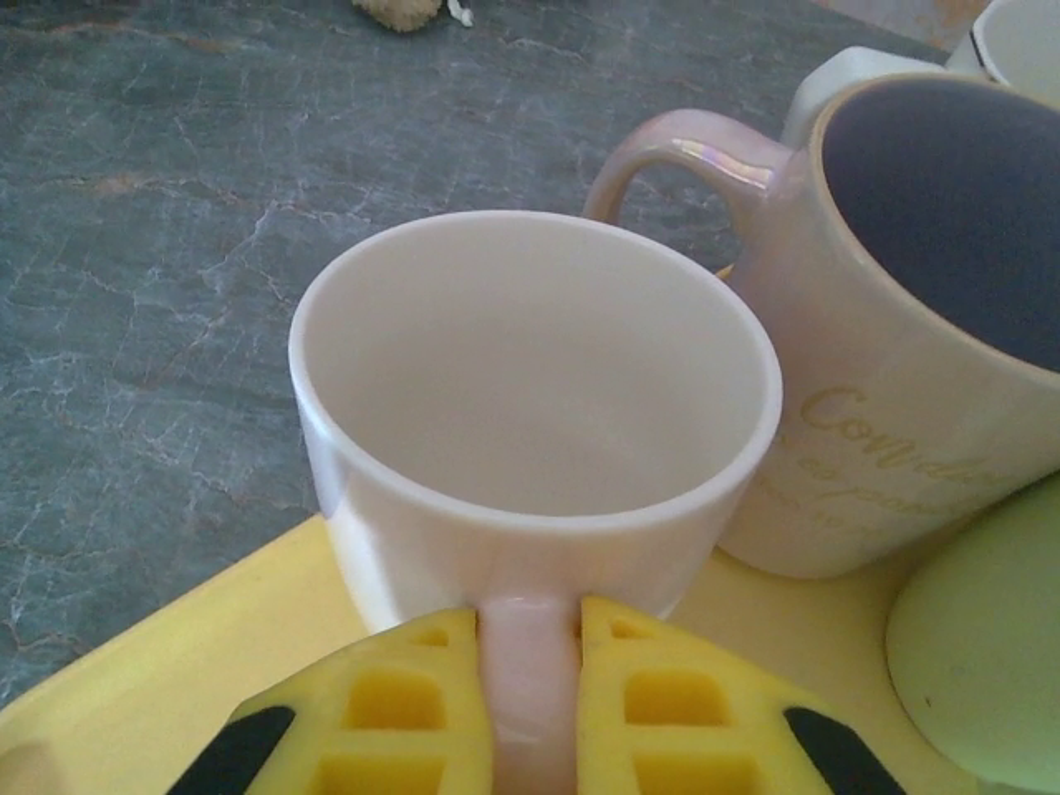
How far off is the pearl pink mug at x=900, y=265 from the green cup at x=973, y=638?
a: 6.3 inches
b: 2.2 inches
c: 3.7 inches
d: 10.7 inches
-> c
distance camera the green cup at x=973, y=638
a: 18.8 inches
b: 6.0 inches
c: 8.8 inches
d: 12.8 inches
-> b
